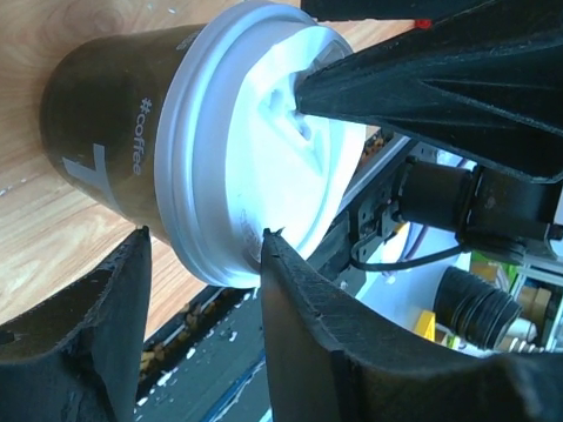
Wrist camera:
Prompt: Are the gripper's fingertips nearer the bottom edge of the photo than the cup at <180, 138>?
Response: yes

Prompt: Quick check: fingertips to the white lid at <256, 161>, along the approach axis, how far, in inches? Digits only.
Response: 0.5

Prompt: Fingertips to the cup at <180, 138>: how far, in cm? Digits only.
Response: 3.5

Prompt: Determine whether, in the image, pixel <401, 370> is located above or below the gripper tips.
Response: below

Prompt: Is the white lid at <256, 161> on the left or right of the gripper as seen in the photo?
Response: right

